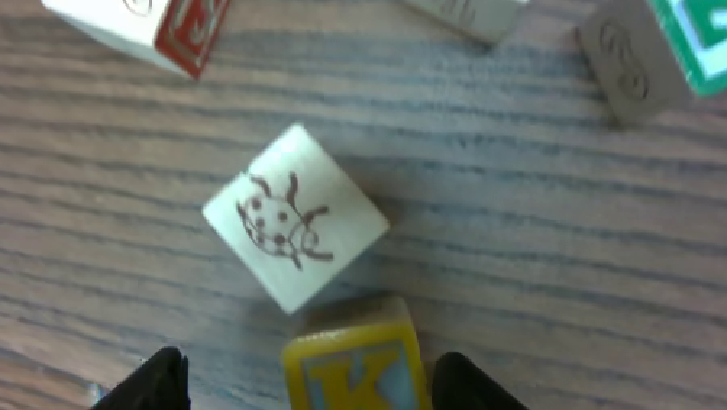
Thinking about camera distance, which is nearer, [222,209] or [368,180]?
[222,209]

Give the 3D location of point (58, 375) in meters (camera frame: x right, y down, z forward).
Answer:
(-0.090, 0.051, 0.131)

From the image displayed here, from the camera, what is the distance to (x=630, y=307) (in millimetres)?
129

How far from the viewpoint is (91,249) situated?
0.131 metres

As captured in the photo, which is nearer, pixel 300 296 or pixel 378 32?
pixel 300 296

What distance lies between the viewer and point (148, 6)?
0.336 ft

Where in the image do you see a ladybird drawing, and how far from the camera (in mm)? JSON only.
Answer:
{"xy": [296, 235], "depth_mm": 100}

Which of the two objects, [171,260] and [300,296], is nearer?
[300,296]

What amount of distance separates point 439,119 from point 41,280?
12.5 cm

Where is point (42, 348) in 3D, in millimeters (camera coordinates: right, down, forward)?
(-95, 43, 131)

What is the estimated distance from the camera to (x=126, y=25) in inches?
4.03

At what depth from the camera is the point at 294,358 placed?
10.0 centimetres

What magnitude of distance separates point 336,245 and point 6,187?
10.8 centimetres

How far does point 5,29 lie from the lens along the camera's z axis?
0.133 m

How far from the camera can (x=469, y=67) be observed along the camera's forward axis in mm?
131

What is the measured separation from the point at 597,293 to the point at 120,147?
0.138m

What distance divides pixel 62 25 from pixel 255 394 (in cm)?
12.3

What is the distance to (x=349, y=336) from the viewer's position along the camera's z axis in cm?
9.9
